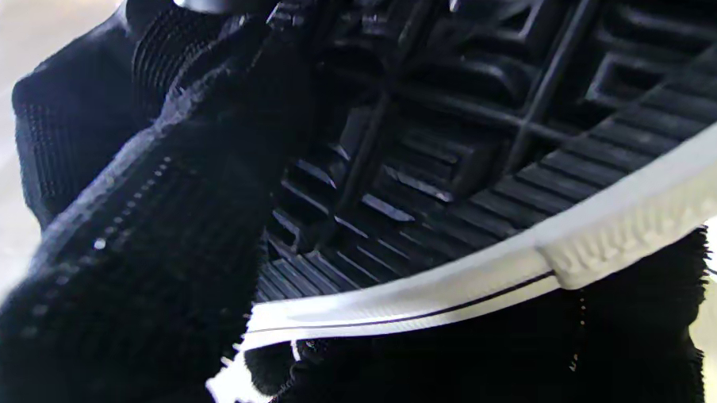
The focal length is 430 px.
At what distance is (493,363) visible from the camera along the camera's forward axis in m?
0.091

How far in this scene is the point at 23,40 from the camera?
26.61 inches

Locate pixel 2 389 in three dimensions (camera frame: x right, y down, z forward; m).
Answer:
(-0.042, 0.022, 0.052)

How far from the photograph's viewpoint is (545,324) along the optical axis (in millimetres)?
93

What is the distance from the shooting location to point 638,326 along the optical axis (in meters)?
0.088

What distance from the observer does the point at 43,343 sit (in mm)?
54

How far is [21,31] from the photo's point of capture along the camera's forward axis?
0.685 metres

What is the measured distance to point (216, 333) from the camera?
67mm

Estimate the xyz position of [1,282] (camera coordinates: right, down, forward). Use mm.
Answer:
(-433, 98, 536)

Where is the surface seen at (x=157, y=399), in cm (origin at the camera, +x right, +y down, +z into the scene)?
(-2.7, 2.7, 5.9)

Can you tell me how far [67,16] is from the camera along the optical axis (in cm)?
67.6

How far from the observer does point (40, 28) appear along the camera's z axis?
0.676m
